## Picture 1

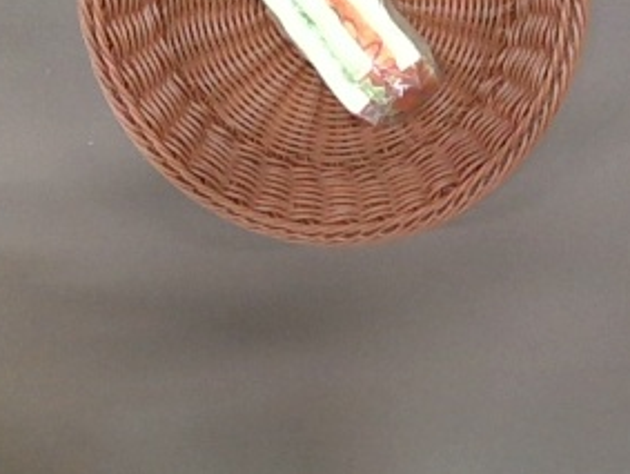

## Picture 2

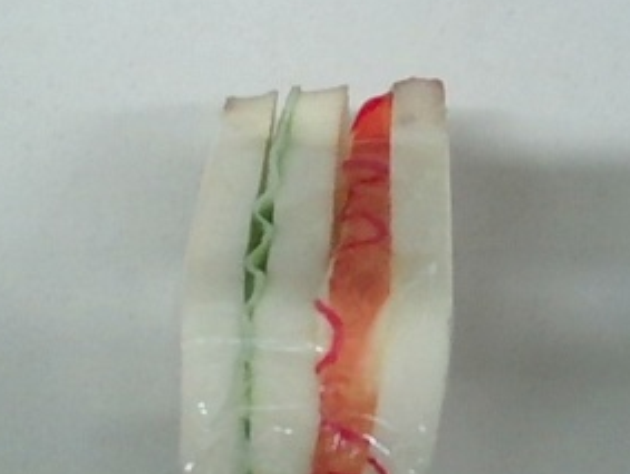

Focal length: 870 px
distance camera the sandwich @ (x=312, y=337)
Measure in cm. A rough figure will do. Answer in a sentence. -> I'd estimate 14 cm.
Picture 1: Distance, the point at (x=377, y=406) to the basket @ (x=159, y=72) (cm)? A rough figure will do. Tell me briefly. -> Approximately 29 cm.
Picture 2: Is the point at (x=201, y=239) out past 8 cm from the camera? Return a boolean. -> True
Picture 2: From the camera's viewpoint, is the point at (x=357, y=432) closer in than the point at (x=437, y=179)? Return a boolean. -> True
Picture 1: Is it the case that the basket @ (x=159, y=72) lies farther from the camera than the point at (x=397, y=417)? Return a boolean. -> False
